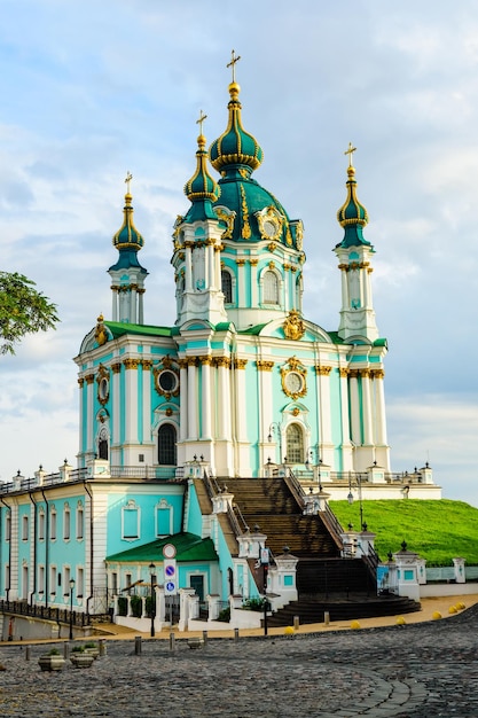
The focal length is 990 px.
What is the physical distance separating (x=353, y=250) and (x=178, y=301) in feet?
33.9

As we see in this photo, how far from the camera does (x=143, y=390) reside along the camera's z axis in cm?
4900

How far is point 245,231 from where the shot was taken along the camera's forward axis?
176 ft

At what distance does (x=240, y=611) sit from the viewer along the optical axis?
30.9m

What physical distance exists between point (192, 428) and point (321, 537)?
12532mm

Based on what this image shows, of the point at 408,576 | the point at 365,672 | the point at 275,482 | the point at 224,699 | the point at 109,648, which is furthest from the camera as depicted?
the point at 275,482

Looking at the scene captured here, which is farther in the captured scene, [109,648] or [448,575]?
[448,575]

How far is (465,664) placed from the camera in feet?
56.0

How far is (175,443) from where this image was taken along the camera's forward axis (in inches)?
1935

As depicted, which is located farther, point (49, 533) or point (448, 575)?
point (49, 533)

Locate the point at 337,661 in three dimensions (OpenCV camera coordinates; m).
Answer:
(1.88, 5.76, 18.84)

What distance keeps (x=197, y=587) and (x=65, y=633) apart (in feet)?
19.5

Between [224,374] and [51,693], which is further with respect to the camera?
[224,374]

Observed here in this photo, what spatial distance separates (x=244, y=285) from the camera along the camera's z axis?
53.7m

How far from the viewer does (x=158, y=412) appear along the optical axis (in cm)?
4925

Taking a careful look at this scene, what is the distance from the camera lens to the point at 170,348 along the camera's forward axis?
4984cm

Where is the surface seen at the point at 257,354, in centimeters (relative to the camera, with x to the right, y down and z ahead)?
(94, -21, 5062)

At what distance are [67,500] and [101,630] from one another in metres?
8.89

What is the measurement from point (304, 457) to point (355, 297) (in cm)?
1011

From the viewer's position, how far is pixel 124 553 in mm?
40031

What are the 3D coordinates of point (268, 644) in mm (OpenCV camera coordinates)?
(727, 6950, 24125)

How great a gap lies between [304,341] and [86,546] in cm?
1770

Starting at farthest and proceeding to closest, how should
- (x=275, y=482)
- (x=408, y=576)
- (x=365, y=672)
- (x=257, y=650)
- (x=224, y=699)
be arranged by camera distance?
(x=275, y=482) → (x=408, y=576) → (x=257, y=650) → (x=365, y=672) → (x=224, y=699)
